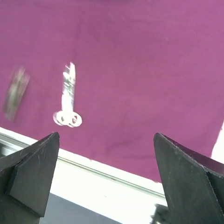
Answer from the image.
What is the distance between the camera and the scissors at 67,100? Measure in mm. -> Approximately 409 mm.
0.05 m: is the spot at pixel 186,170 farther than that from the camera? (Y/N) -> Y
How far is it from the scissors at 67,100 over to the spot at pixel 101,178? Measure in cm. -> Estimated: 19.2 cm.
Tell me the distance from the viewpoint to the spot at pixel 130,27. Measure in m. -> It's roughly 0.351 m from the lens.
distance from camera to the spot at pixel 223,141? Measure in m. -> Roughly 0.336 m from the viewpoint.
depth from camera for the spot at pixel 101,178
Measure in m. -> I'd say 0.412 m.
